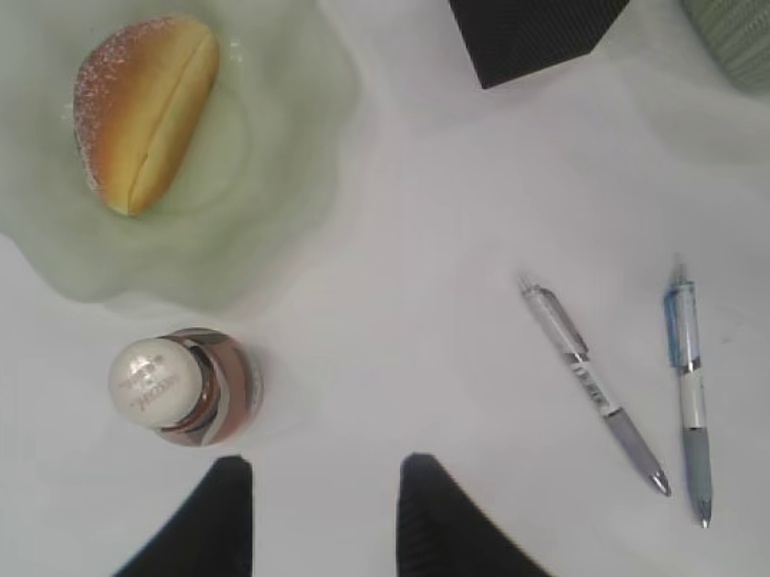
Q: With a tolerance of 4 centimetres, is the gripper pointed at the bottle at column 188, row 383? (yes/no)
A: No.
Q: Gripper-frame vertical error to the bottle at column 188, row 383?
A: You'd move 0.039 metres down.
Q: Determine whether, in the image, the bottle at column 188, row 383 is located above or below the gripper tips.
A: The bottle at column 188, row 383 appears above the gripper tips in the image.
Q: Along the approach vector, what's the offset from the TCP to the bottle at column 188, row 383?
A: Close to 0.126 metres.
